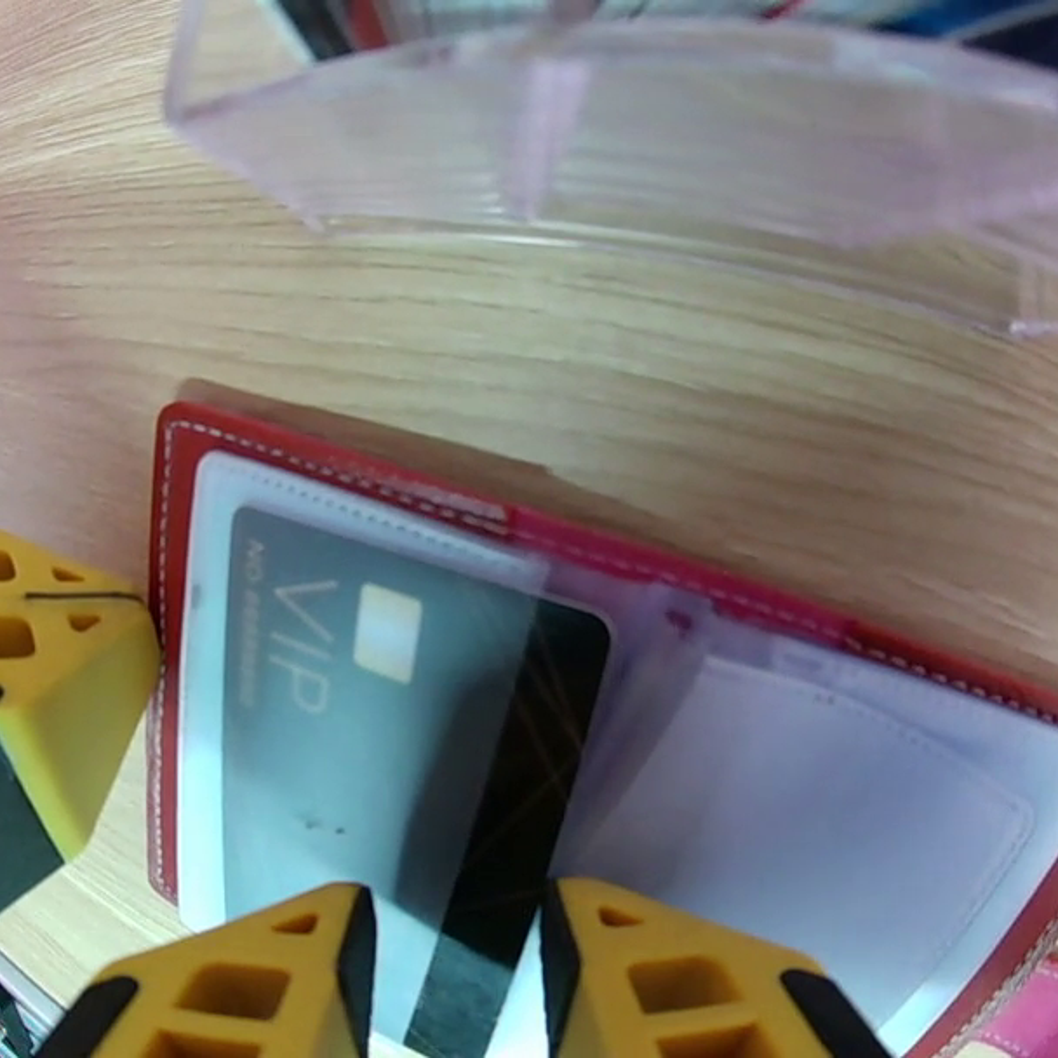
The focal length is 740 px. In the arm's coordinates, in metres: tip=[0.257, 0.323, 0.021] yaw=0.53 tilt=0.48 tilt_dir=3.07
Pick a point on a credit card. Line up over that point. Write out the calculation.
Credit card: at (381, 731)
Going straight down, the gripper lands at: (474, 896)
Offset right in the image ≈ -0.015 m
Offset up in the image ≈ 0.022 m
Image right, in the arm's axes = (cos(yaw), sin(yaw)) = (cos(0.53), sin(0.53)) = (0.863, 0.506)
Image up, in the arm's axes = (-sin(yaw), cos(yaw)) = (-0.506, 0.863)
Move = offset right × image right + offset up × image up = -0.015 × (0.863, 0.506) + 0.022 × (-0.506, 0.863) = (-0.024, 0.011) m
New position = tip + move = (0.257, 0.323) + (-0.024, 0.011) = (0.233, 0.334) m
Length of the move = √((-0.024)² + 0.011²) = 0.026 m
Lined up already (within 0.02 m)? 0.026 ≥ 0.02, so no
